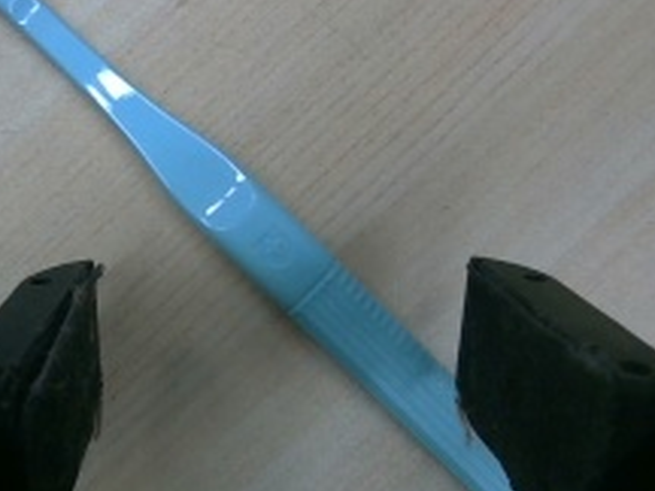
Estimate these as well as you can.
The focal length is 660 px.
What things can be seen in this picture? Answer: A light blue plastic handle, a pale wood-grain surface and two black gripper jaws are in view.
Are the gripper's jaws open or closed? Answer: The jaws are open, with a wide gap between them.
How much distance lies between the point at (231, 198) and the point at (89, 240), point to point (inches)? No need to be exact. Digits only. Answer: 1
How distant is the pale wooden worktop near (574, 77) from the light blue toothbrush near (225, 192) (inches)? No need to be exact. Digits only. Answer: 3
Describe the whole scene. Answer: A long, light blue plastic handle with a ribbed section lies diagonally across a pale wood-grain surface. Two dark gripper jaws reach in from the lower left and lower right, and the right one covers part of the handle's edge. Both ends of the handle run out of view.
